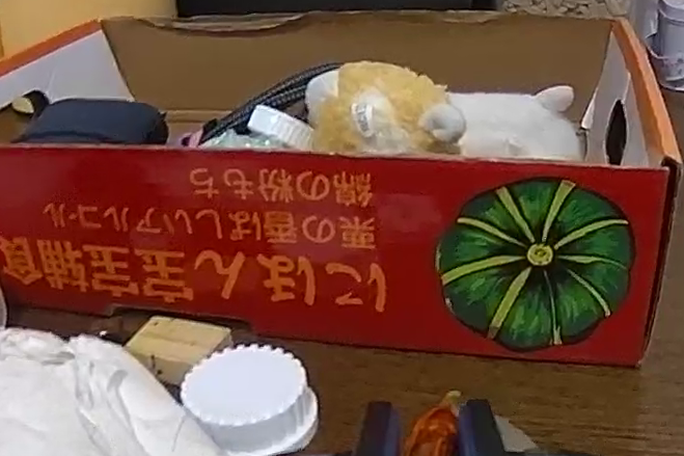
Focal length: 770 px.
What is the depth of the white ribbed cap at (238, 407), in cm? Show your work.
Real span ≈ 3.3 cm
Opposite edges: (198, 422), (309, 382)
Span in pixels = √((309 - 198)² + (422 - 382)²) = 118 px
Depth = focal length × real span / span in pixels = 770 × 3.3 / 118 = 21.5 cm
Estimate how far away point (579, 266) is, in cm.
22.7
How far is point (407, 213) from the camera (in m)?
0.228
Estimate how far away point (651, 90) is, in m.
0.278
